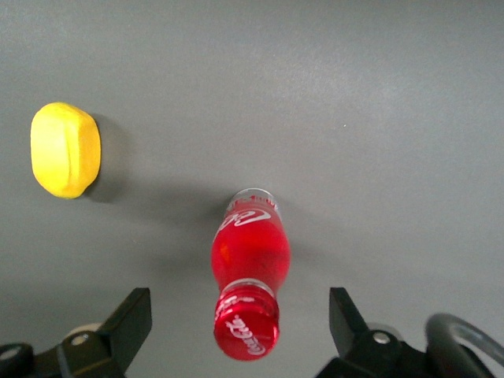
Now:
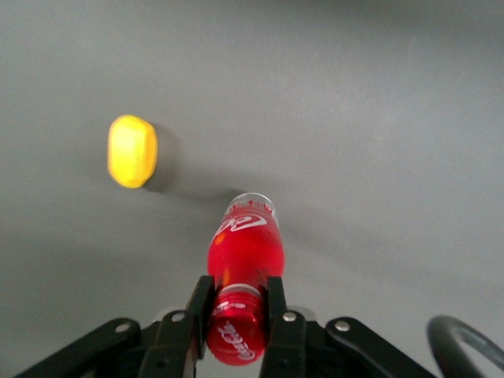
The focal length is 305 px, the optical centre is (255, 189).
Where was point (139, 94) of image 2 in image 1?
[73, 78]
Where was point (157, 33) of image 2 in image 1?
out of view
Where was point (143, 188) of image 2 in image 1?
[84, 198]
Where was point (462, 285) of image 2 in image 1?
[487, 291]
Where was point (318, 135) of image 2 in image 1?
[304, 117]
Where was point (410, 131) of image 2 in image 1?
[415, 107]
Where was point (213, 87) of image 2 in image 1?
[168, 64]
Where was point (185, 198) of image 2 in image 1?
[142, 207]
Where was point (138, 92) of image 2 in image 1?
[72, 75]
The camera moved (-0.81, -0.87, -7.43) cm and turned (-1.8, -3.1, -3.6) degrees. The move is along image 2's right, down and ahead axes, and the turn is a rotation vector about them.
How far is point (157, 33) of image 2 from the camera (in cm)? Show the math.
Match in image 1: out of view, so can't triangulate
Depth by eye ≈ 33.3 cm
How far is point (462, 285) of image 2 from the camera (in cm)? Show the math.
Match in image 1: (487, 291)
Lens distortion: small
Corrected for the turn = (487, 291) rotated by (1.8, 3.1, 3.6) degrees = (504, 300)
Shift in x = 504 - 462 = 42 px
Pixels from centre = 504 - 255 = 249 px
Depth = (focal length · move right - pixels from centre · move ahead) / shift = (305 · (-0.81) - 249 · (-7.43)) / 42 = (-247.05 - (-1850.07)) / 42 = 1603.02 / 42 = 38.2 cm
